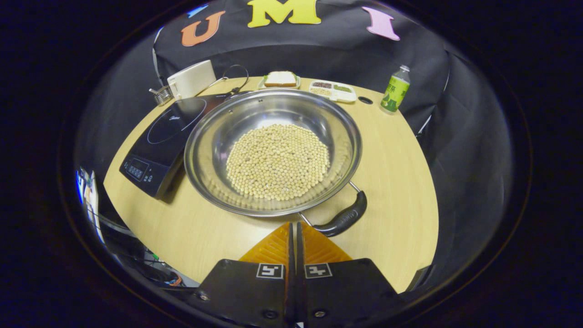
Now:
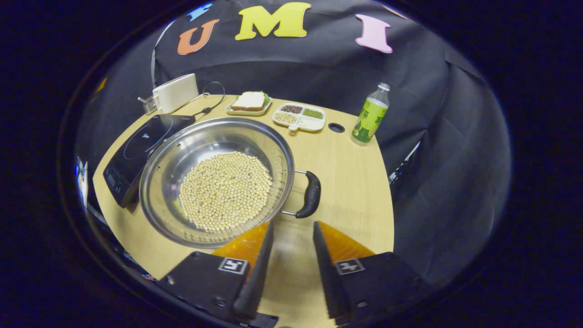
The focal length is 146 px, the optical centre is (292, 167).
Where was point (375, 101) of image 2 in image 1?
[398, 78]
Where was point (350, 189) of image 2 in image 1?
[394, 148]
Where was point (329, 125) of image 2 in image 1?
[359, 98]
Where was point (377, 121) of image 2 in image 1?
[402, 94]
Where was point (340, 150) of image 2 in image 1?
[375, 117]
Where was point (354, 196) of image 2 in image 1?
[399, 153]
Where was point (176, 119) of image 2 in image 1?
[208, 98]
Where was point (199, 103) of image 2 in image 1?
[221, 86]
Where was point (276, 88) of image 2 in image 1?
[298, 69]
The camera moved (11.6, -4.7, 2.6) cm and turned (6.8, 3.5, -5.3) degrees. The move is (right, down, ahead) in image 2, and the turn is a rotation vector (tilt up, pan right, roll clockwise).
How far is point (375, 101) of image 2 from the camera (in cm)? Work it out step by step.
Same point in image 1: (398, 78)
Lens distortion: too large to triangulate
Depth by eye ~ 29.3 cm
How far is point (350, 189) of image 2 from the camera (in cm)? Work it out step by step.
Same point in image 1: (394, 148)
Lens distortion: too large to triangulate
Depth by eye ~ 29.0 cm
